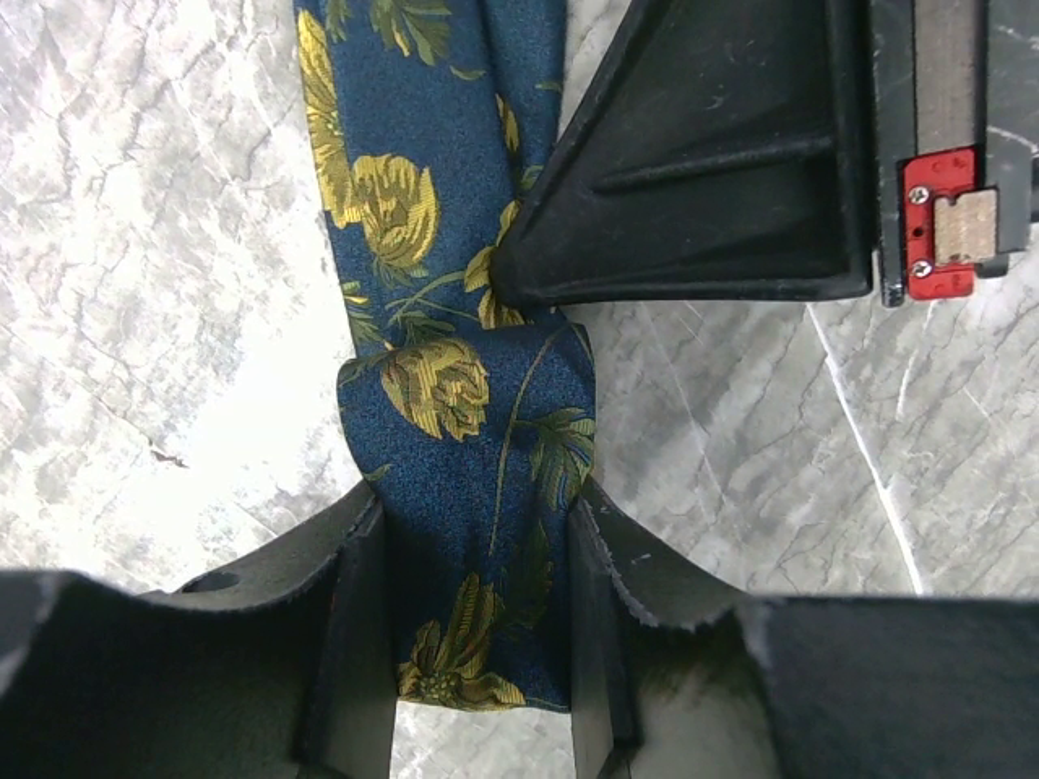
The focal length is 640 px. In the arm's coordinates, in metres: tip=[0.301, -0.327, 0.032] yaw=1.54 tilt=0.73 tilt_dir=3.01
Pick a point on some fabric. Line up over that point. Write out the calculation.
Fabric: pixel (466, 393)
Where the gripper would land: (492, 469)
Error right in the image ≈ -0.006 m
Error up in the image ≈ 0.023 m
Image right, in the arm's axes = (cos(yaw), sin(yaw)) = (cos(1.54), sin(1.54)) = (0.031, 1.000)
Image up, in the arm's axes = (-sin(yaw), cos(yaw)) = (-1.000, 0.031)
Move = error right × image right + error up × image up = -0.006 × (0.031, 1.000) + 0.023 × (-1.000, 0.031) = (-0.023, -0.005) m
Goal = tip + move = (0.301, -0.327) + (-0.023, -0.005) = (0.278, -0.332) m
Length of the move = √((-0.023)² + (-0.005)²) = 0.024 m
Lined up already (within 0.02 m)? 0.024 ≥ 0.02, so no
